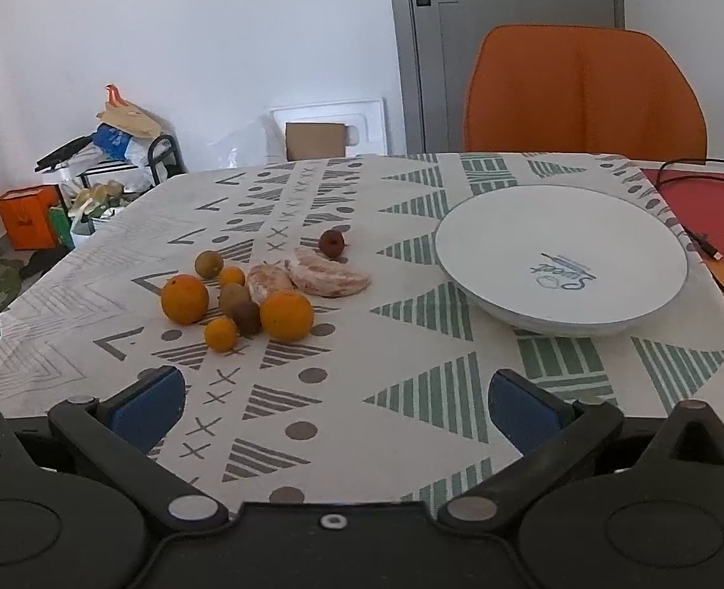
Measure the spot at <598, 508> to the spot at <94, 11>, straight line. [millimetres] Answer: approximately 2321 mm
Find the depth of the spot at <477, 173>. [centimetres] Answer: approximately 54.2 cm
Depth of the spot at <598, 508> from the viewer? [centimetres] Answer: approximately 5.5 cm
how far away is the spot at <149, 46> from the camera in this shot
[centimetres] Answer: approximately 167.2 cm
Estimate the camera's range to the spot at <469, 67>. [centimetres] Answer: approximately 158.9 cm
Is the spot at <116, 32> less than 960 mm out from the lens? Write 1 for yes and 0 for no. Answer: 0
